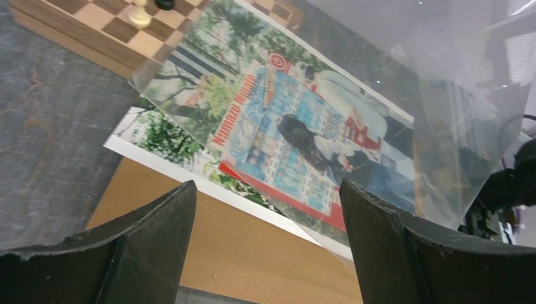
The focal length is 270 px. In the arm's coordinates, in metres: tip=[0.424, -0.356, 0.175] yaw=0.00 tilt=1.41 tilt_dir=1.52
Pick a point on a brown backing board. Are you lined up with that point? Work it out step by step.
Brown backing board: pixel (251, 263)
Going straight down, the gripper lands at: (219, 240)
Offset right in the image ~ 0.034 m
Offset up in the image ~ -0.018 m
Image right, in the arm's axes = (cos(yaw), sin(yaw)) = (cos(0.00), sin(0.00)) = (1.000, 0.000)
Image up, in the arm's axes = (-sin(yaw), cos(yaw)) = (0.000, 1.000)
Move = offset right * image right + offset up * image up = 0.034 * (1.000, 0.000) + (-0.018) * (0.000, 1.000) = (0.034, -0.018) m
Target = tip + move = (0.424, -0.356) + (0.034, -0.018) = (0.458, -0.374) m
Length of the move = sqrt(0.034**2 + (-0.018)**2) = 0.038 m
Lined up (within 0.02 m)? 0.038 >= 0.02, so no
